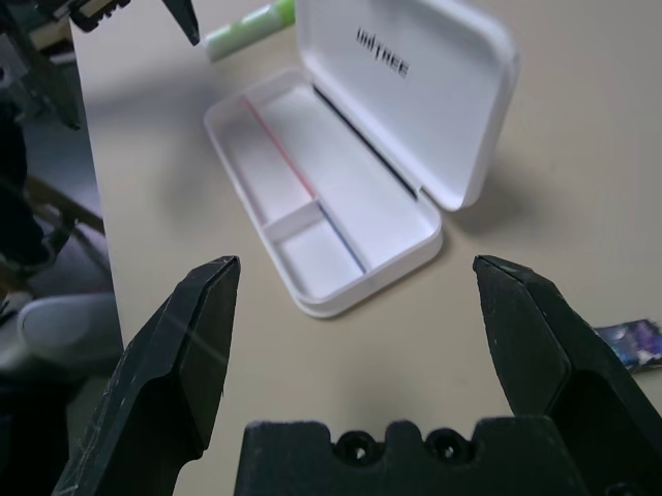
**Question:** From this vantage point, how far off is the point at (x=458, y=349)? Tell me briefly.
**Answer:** 180 millimetres, roughly.

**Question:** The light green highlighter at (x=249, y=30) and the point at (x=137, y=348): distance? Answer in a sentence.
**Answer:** The distance is about 377 millimetres.

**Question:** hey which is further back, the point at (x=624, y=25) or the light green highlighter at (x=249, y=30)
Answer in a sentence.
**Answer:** The light green highlighter at (x=249, y=30) is deeper.

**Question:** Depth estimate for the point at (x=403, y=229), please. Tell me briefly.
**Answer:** 217 millimetres from the camera.

